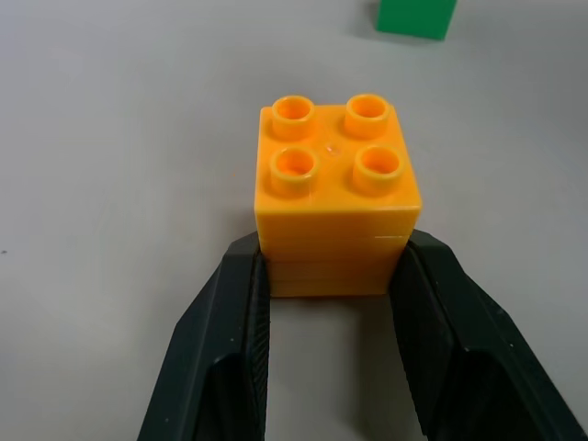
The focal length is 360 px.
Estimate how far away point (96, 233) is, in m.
0.112
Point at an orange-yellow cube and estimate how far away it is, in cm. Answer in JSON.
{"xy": [335, 197], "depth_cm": 7.1}
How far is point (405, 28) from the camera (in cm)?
16.9
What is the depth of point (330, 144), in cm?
8.1
